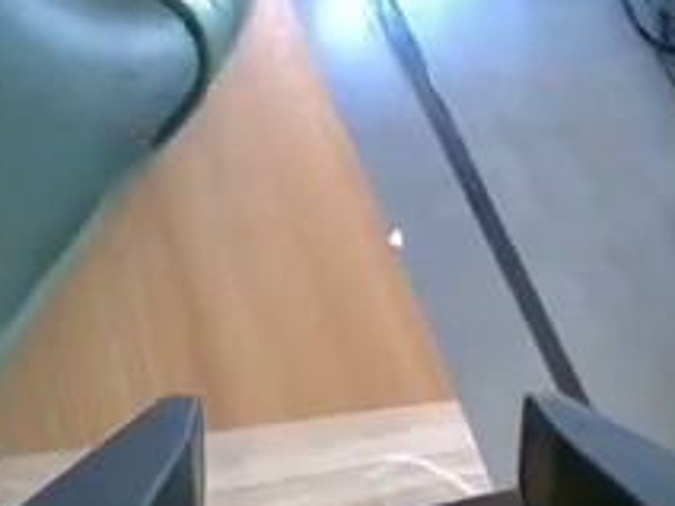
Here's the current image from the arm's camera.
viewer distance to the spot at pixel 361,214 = 40.9 cm
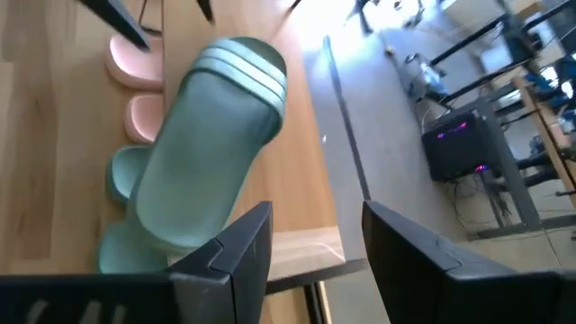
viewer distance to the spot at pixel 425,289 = 6.4 cm
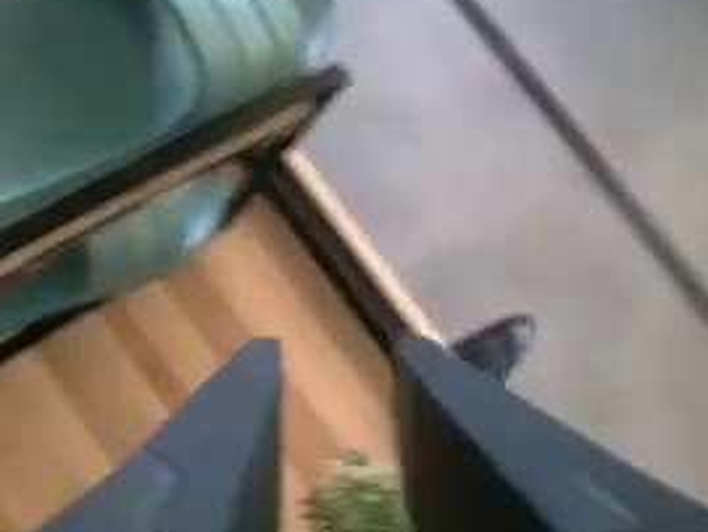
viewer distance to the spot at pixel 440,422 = 8.7 cm
